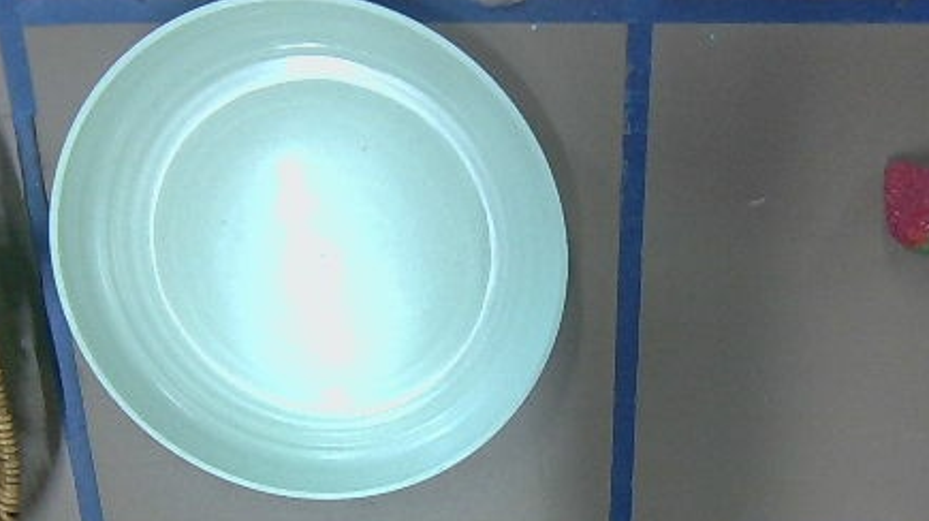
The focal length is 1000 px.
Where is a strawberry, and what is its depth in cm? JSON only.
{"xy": [925, 206], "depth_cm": 38.4}
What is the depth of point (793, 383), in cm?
43.7
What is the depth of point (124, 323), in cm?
39.9
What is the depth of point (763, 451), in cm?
44.9
